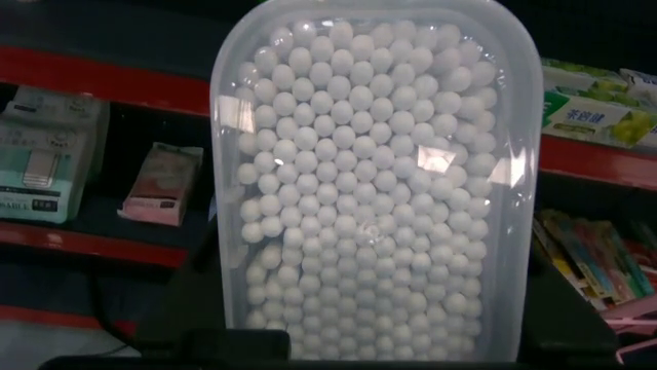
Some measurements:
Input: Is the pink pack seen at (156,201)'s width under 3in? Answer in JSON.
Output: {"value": false}
